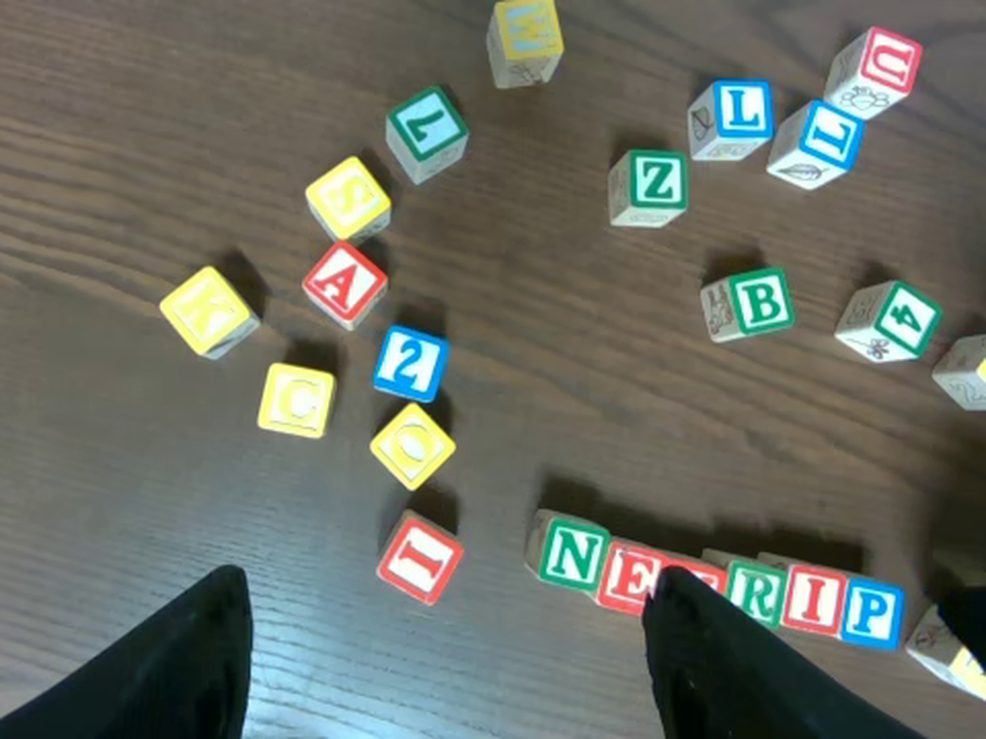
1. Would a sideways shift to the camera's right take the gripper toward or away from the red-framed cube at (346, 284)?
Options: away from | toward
away from
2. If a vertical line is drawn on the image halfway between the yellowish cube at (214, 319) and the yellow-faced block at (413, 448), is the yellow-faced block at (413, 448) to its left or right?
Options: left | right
right
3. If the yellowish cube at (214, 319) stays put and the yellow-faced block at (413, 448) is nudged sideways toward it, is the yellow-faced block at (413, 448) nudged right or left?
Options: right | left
left
